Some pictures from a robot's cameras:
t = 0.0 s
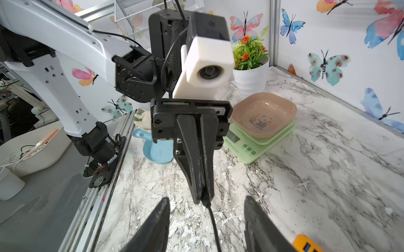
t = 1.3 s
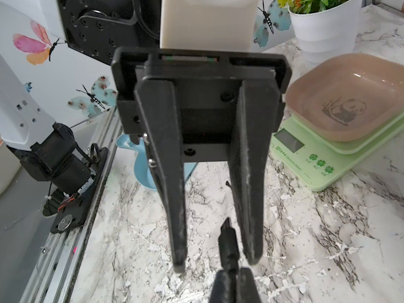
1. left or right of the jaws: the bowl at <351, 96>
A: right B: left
A
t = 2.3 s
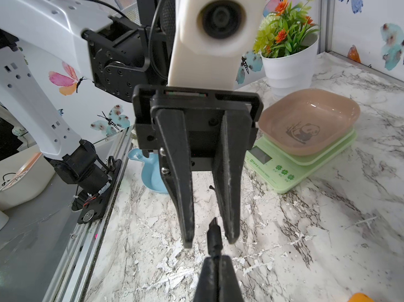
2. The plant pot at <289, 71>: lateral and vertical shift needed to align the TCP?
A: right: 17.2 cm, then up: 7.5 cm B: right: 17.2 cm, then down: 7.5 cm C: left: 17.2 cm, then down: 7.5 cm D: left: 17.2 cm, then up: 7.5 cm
A
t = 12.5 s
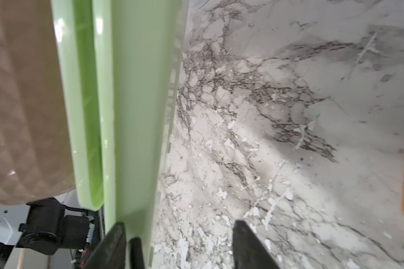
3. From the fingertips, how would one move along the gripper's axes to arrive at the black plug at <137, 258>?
left: 1.6 cm, then down: 0.6 cm, then back: 0.6 cm
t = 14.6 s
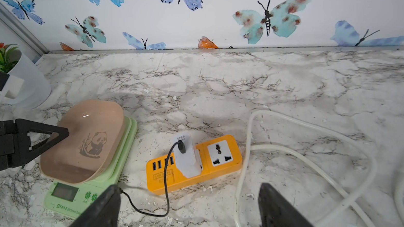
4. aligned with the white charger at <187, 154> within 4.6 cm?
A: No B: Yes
A
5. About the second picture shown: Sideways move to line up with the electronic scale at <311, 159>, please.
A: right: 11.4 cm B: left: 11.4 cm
A
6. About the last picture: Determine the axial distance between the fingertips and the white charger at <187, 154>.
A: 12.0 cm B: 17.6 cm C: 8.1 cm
A
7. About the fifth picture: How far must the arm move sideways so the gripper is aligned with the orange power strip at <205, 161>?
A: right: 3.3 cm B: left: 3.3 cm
A
